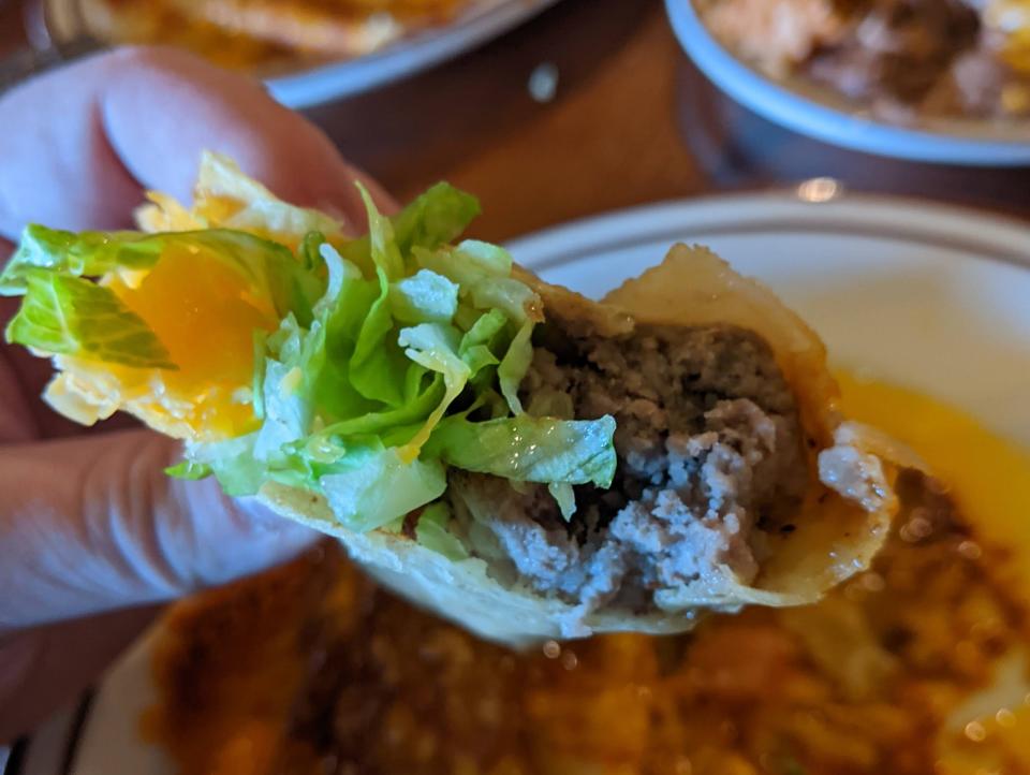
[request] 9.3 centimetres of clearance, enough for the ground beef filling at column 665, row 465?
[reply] Yes
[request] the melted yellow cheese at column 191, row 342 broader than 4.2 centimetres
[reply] No
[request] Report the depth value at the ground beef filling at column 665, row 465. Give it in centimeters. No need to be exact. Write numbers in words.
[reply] Seventeen centimetres
